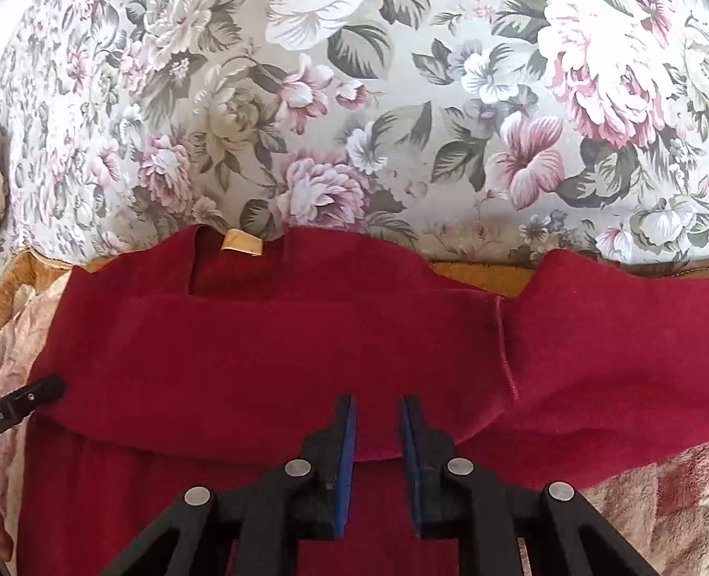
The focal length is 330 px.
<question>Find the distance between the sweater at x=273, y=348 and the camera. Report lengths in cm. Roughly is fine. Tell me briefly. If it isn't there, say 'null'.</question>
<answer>Looks like 17 centimetres.</answer>
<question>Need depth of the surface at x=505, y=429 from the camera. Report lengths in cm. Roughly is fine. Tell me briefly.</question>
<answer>Looks like 13 centimetres.</answer>
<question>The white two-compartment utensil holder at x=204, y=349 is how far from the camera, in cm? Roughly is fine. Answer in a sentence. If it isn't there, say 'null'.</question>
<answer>null</answer>
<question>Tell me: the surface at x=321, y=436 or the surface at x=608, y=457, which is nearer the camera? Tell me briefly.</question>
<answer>The surface at x=321, y=436, I think.</answer>
